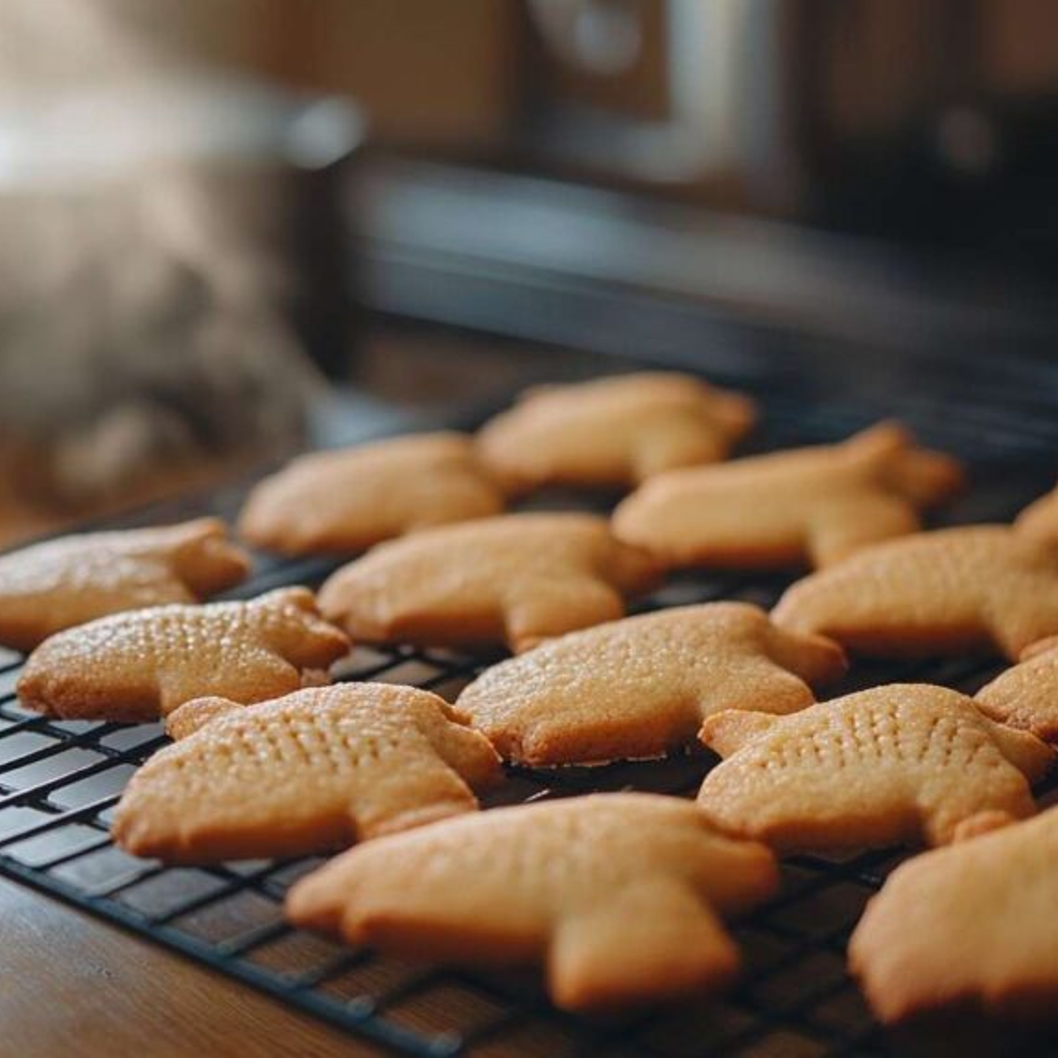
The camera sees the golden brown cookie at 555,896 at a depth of 44 cm.
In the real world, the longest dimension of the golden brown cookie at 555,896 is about 7 cm.
